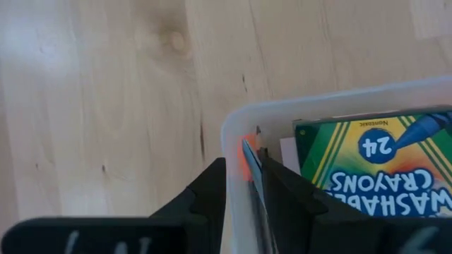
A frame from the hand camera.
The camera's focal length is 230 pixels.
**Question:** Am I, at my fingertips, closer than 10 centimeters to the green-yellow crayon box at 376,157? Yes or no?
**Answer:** Yes.

